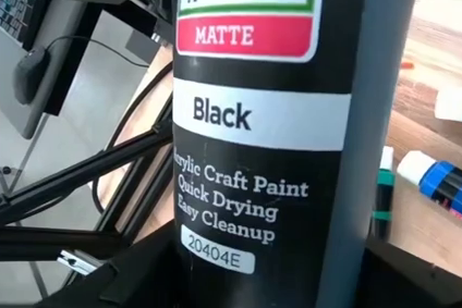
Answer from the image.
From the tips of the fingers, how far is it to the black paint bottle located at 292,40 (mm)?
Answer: 66
